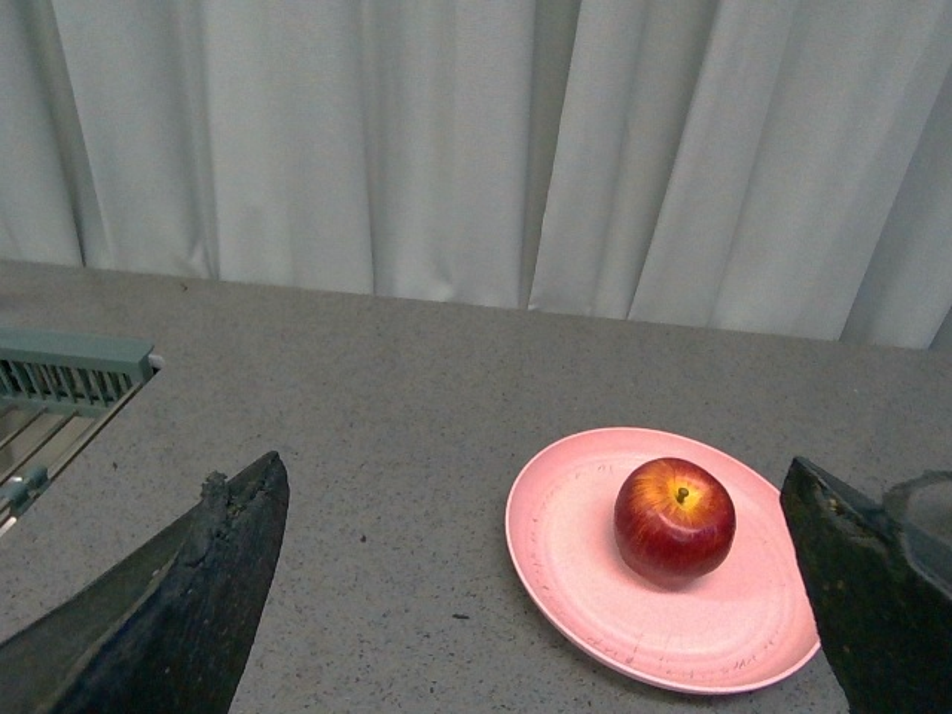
If the image were cropped to keep only x >= width / 2, would the apple be cut out?

no

In a sideways sweep starting at the far left edge of the camera view, does the gripper line up with the apple after or before its current spot?

after

Laying a cloth over one half of the frame, left or right, which half leaves the part of the plate at pixel (732, 632) covered?

right

